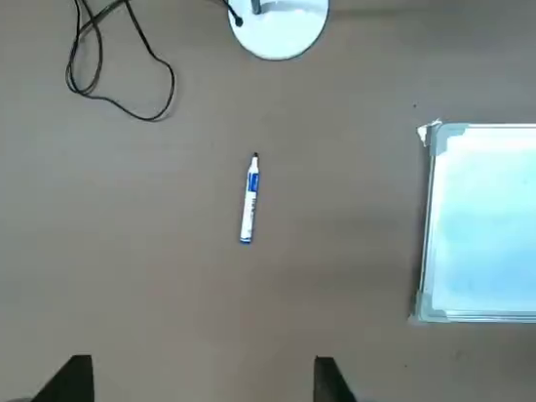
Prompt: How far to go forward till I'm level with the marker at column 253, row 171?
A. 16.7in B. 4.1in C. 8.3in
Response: A

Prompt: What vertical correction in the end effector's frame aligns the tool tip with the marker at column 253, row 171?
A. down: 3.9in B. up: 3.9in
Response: B

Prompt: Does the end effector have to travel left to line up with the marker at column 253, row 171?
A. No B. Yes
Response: A

